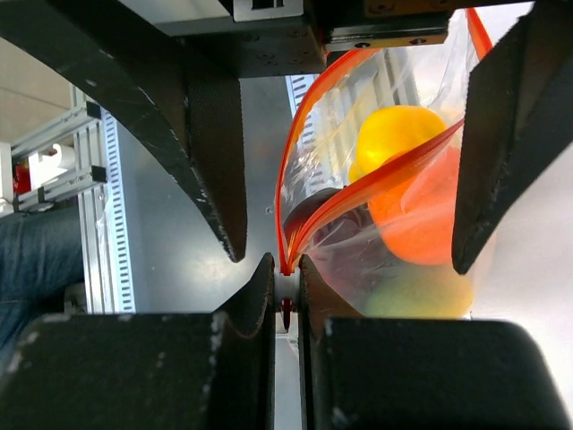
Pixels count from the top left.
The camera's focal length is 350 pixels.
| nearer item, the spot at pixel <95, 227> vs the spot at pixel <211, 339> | The spot at pixel <211, 339> |
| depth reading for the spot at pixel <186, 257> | 21 inches |
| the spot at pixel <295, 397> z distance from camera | 3 inches |
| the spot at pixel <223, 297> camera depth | 20 inches |
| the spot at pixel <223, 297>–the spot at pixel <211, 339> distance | 20 inches |
